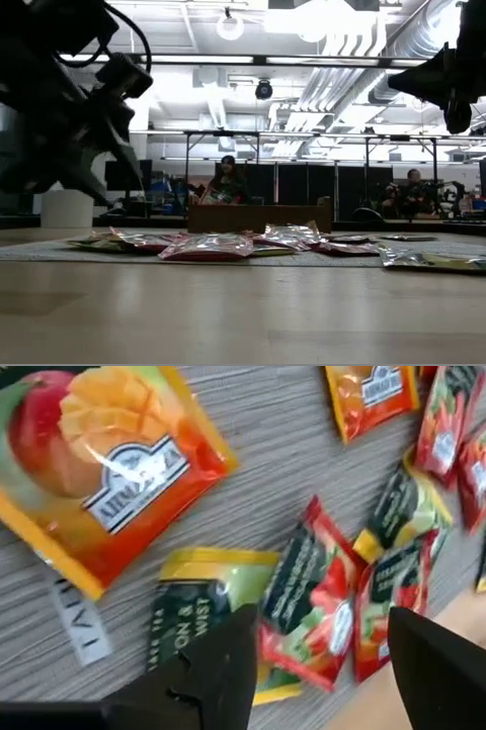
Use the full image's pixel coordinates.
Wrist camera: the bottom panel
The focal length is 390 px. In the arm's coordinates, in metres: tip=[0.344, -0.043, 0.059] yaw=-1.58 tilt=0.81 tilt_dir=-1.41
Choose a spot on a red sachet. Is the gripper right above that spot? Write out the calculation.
Red sachet: at (312, 598)
Spot straight below the gripper: (220, 587)
Offset right in the picture ≈ 0.041 m
Offset up in the picture ≈ -0.013 m
Picture right, in the arm's axes = (cos(yaw), sin(yaw)) = (cos(-1.58), sin(-1.58)) = (-0.009, -1.000)
Picture up, in the arm's axes = (-sin(yaw), cos(yaw)) = (1.000, -0.009)
Move = offset right × picture right + offset up × picture up = 0.041 × (-0.009, -1.000) + (-0.013) × (1.000, -0.009) = (-0.013, -0.041) m
Target = tip + move = (0.344, -0.043) + (-0.013, -0.041) = (0.331, -0.084) m
Length of the move = √((-0.013)² + (-0.041)²) = 0.043 m
Lined up (within 0.02 m)? 0.043 ≥ 0.02, so no
